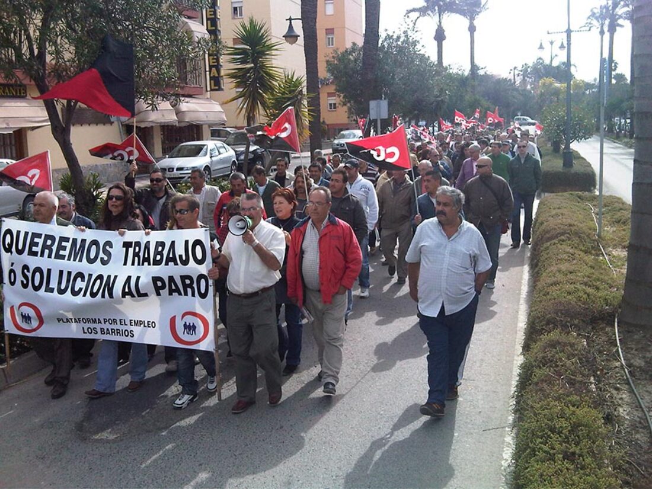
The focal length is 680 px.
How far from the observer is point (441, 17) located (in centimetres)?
5356

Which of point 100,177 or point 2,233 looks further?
point 100,177

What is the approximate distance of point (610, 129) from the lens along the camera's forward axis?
6644 centimetres

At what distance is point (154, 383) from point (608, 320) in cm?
416

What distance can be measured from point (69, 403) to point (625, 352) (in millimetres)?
4629

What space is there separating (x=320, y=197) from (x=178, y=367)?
1.84m

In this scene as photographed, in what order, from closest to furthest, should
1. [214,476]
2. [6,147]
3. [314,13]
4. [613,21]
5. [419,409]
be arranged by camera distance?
[214,476], [419,409], [314,13], [6,147], [613,21]

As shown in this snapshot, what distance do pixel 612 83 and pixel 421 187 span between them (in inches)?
2574

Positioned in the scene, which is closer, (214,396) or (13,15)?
(214,396)

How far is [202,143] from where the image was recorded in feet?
86.0

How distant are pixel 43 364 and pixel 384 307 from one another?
3.95 metres

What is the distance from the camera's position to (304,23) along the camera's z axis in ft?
57.5

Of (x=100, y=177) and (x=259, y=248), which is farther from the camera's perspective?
(x=100, y=177)

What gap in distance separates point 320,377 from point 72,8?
7.21m

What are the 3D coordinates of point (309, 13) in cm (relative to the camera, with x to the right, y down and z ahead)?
(-43, -586, 1727)

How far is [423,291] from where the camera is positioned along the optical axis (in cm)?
517

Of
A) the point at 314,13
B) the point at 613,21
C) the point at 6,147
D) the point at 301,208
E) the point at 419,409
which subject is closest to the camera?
the point at 419,409

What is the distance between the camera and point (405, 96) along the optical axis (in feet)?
96.1

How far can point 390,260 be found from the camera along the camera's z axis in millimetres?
9797

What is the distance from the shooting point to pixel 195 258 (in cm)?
557

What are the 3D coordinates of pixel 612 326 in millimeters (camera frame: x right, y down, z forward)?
(2558, 730, 6062)

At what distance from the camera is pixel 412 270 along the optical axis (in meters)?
5.39

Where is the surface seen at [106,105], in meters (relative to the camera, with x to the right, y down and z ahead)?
(-2.55, -1.62, 7.89)
